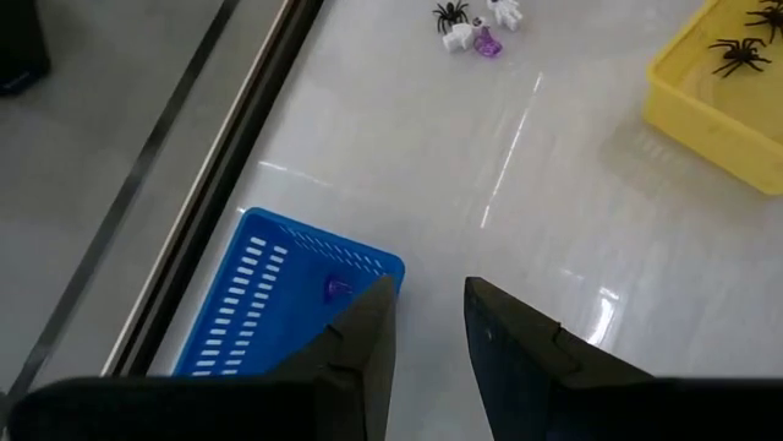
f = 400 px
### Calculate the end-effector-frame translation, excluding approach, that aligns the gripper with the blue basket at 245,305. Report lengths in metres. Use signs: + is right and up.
[-0.11, -0.09]

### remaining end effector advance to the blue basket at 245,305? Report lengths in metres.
0.14

